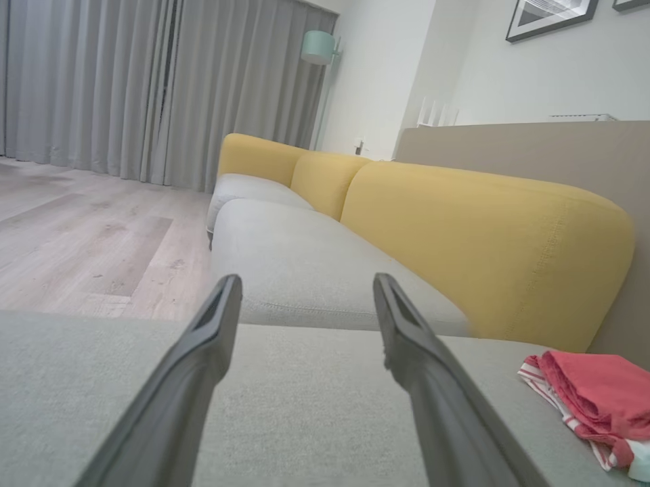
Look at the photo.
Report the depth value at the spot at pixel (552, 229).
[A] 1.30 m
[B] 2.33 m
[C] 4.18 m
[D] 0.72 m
D
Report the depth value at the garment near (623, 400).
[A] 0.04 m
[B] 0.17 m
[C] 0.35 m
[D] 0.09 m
C
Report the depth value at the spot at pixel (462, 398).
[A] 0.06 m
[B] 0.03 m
A
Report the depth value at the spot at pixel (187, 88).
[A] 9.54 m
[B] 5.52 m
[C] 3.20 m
C
